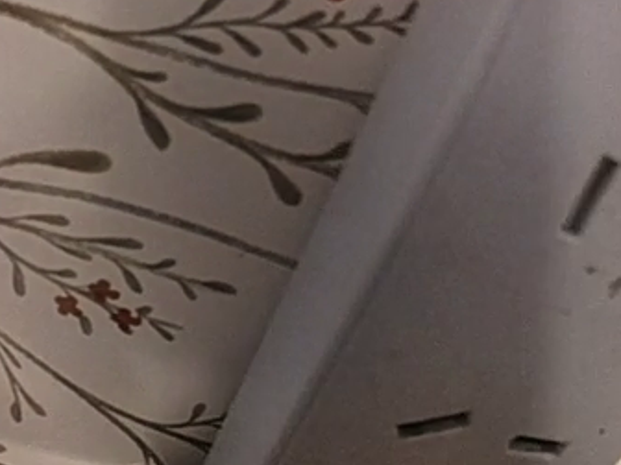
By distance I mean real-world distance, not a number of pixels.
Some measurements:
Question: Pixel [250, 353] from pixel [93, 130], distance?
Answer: I'd say 39 mm.

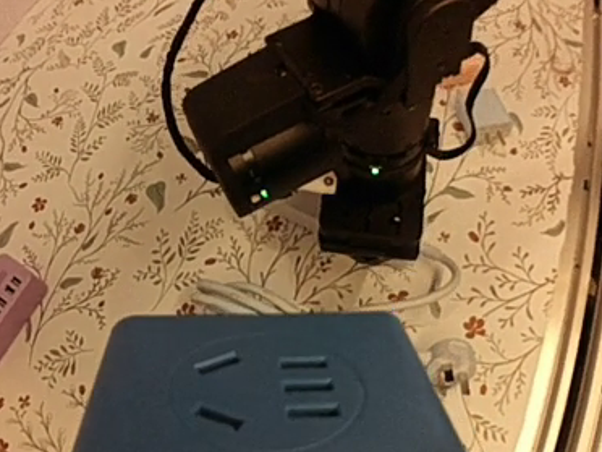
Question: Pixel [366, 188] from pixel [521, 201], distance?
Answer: I'd say 198 mm.

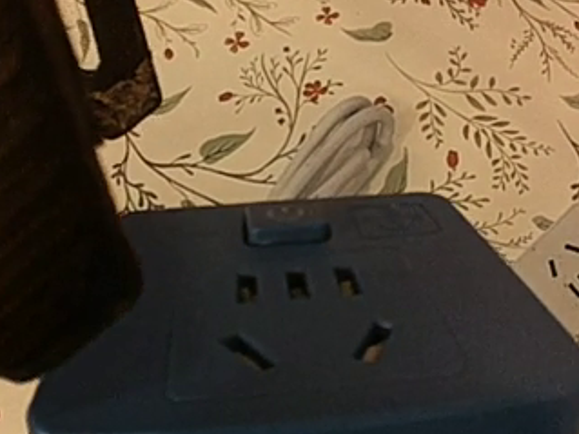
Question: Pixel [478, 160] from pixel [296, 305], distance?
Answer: I'd say 257 mm.

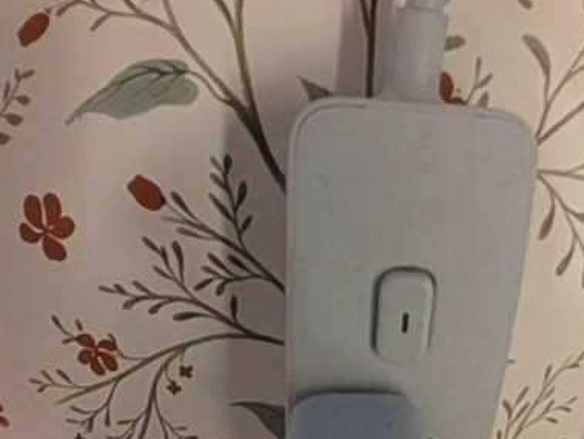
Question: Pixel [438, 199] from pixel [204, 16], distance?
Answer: I'd say 64 mm.

